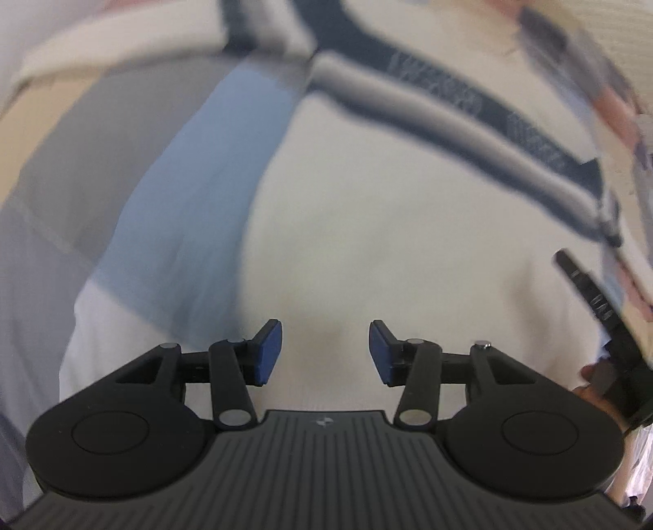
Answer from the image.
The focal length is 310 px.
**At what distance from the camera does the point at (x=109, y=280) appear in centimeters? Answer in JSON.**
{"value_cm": 20.4}

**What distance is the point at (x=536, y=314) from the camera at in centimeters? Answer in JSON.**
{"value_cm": 29.4}

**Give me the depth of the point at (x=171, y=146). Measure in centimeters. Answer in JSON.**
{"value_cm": 25.1}

